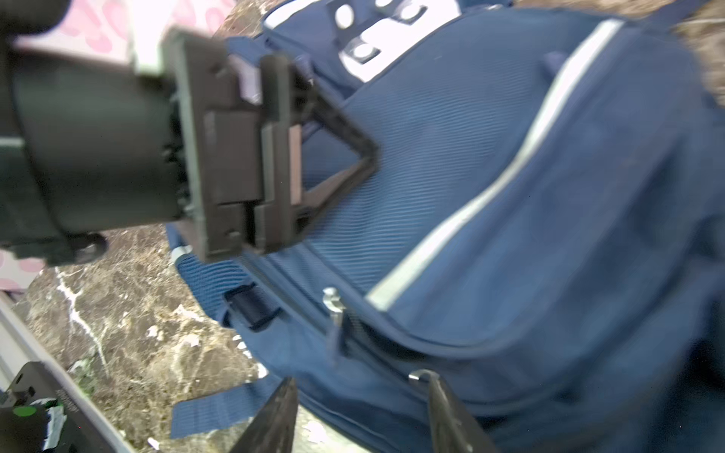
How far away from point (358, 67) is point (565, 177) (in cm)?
16.1

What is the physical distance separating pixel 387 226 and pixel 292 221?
1.91 inches

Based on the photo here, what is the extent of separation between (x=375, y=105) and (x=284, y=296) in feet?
0.408

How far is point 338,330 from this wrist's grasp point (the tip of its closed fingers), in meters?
0.033

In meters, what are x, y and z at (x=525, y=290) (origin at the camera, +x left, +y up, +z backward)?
(-0.068, -0.024, -0.104)

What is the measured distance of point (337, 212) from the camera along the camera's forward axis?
13.3 centimetres

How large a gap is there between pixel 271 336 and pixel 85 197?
0.133 metres

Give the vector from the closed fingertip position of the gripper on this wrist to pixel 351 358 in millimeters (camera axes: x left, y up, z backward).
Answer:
(5, -14, -40)

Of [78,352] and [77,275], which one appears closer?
[78,352]

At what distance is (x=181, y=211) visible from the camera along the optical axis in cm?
9.5

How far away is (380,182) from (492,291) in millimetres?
73

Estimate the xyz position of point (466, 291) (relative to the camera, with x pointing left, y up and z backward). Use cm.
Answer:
(-4.6, -2.6, -10.9)

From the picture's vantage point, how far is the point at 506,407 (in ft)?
0.374

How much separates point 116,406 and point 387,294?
32.6cm

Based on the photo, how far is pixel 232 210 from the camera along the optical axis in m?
0.084

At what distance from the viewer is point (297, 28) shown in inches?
9.12

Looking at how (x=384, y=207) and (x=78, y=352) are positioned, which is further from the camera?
(x=78, y=352)

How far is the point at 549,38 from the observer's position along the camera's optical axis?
16.2cm

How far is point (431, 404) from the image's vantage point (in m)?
0.086

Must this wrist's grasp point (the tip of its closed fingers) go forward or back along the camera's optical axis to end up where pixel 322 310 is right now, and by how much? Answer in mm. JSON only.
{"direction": "forward", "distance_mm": 38}

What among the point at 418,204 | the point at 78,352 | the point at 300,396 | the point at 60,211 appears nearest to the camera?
the point at 60,211

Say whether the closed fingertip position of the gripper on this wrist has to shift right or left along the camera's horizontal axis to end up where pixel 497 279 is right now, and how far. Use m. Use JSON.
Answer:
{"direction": "right", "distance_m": 0.059}

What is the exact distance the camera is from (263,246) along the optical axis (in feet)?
0.311

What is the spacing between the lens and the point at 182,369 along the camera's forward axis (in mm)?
248

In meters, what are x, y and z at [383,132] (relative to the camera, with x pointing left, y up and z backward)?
(-0.015, 0.054, -0.154)

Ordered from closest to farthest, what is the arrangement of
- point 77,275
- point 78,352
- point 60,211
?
1. point 60,211
2. point 78,352
3. point 77,275

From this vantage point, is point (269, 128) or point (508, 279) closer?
point (269, 128)
